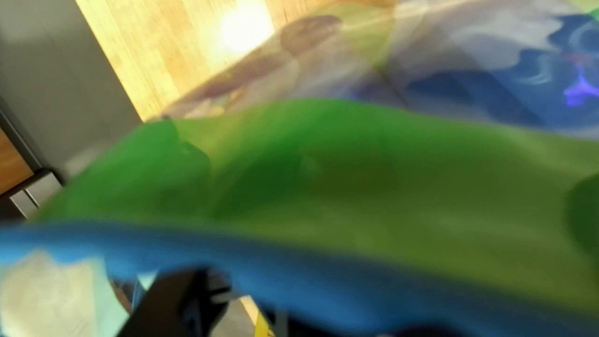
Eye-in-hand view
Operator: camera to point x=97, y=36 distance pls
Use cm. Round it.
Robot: About 37 cm from the camera.
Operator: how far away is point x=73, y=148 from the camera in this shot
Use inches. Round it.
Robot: It's 79 in away.
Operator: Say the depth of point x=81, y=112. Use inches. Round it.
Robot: About 72 in from the camera.
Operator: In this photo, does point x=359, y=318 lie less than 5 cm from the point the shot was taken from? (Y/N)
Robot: N
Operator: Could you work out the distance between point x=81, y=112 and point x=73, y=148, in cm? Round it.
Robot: Around 29 cm.
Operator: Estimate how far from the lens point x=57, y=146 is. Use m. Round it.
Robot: Maybe 2.05 m.
